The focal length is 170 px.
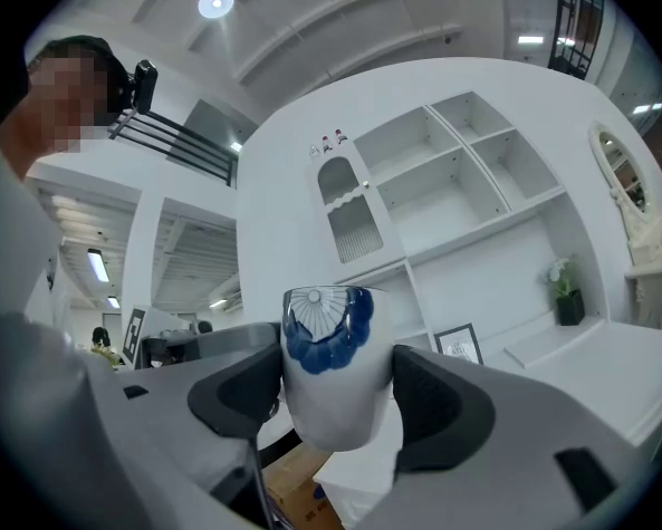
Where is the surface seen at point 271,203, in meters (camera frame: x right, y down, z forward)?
(-0.517, -0.530, 1.368)

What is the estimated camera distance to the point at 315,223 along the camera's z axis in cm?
106.8

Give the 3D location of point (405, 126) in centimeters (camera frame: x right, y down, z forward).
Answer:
(37.6, -70.5, 65.6)

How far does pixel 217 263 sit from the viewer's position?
293.0 cm

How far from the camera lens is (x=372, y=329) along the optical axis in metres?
0.092

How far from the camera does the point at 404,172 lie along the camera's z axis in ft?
1.877

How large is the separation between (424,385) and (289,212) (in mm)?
1294

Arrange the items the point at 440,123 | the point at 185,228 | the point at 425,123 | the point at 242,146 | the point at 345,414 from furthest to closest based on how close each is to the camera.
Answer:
the point at 242,146 → the point at 185,228 → the point at 425,123 → the point at 440,123 → the point at 345,414

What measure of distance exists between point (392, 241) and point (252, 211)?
145.9 cm

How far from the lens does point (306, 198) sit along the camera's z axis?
3.737 feet

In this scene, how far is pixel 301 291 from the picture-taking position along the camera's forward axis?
0.099 meters

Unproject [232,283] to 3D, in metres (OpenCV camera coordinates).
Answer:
(-2.444, 0.484, 3.869)

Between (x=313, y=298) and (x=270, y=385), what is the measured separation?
61mm

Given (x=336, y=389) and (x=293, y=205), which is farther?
(x=293, y=205)

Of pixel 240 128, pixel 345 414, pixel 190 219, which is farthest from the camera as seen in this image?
pixel 240 128

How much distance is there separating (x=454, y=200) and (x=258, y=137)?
7.978 feet

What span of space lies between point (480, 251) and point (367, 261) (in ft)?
1.726

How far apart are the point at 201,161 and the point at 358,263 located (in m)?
2.494

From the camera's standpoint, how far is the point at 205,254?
252.5 centimetres

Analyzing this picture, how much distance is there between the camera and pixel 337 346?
0.282 ft

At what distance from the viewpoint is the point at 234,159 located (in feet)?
7.072

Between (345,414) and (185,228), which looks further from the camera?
(185,228)

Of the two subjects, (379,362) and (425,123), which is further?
(425,123)
